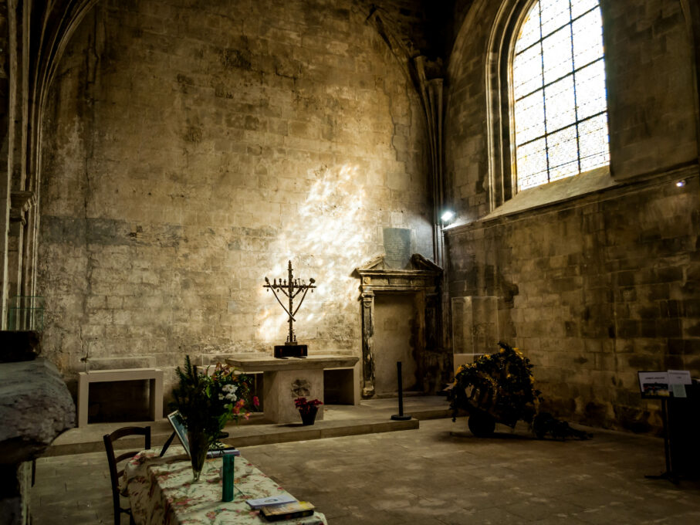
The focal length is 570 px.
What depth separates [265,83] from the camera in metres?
10.4

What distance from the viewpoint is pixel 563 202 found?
8.69 metres

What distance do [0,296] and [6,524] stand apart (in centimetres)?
439

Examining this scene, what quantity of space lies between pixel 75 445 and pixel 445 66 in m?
9.64

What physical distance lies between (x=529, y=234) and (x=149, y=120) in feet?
21.4

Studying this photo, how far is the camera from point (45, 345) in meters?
8.31

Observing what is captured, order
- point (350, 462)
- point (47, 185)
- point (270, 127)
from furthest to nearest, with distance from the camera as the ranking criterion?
point (270, 127) > point (47, 185) > point (350, 462)

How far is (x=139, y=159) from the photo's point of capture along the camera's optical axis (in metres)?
9.23

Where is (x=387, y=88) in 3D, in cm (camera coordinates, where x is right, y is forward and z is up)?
(75, 1163, 355)

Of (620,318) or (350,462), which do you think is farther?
(620,318)

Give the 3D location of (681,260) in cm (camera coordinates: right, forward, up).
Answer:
(408, 710, 2)

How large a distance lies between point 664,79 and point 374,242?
18.0 feet

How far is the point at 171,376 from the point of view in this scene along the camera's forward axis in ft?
29.6

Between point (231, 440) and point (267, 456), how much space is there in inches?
25.7

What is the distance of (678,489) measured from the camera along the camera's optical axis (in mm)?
4916

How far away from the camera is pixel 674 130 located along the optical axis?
24.2 feet

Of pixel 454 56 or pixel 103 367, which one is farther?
pixel 454 56

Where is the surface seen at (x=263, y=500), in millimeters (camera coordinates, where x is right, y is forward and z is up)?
(-417, 2739, -1148)

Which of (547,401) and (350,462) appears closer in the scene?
(350,462)

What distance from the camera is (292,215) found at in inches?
407

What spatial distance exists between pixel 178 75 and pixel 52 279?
156 inches

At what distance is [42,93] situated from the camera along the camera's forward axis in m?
8.45

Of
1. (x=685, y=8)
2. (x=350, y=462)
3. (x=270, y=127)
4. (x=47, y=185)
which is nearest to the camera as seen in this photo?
(x=350, y=462)
